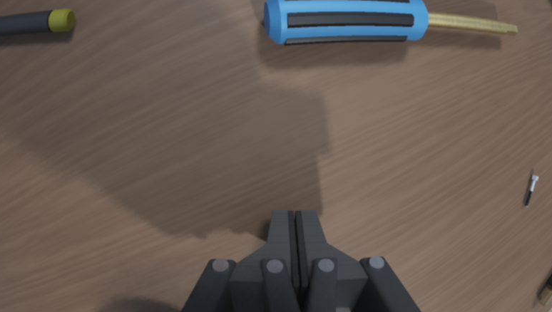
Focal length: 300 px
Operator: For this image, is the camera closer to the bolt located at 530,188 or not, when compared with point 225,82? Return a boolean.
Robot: false
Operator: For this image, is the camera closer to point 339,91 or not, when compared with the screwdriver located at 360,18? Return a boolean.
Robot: false
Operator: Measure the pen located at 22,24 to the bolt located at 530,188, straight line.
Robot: roughly 266 mm
